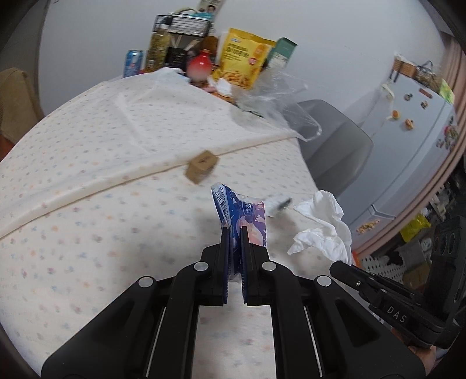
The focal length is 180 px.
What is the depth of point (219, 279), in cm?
7.2
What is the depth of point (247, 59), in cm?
59.7
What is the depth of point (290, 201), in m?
0.28
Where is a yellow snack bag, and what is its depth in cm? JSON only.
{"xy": [243, 58], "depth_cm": 59.6}
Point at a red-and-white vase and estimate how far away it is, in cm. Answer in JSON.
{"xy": [199, 68], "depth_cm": 58.6}
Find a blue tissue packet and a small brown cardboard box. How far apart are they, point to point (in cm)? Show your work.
Blue tissue packet: pixel (240, 211), depth: about 13.0 cm
Small brown cardboard box: pixel (201, 169), depth: about 24.5 cm
Difference across the image: about 6.5 cm
Depth difference = 24.5 - 13.0 = 11.5 cm
Distance = sqrt(difference across the image^2 + depth difference^2) = sqrt(6.5^2 + 11.5^2) = 13.2 cm
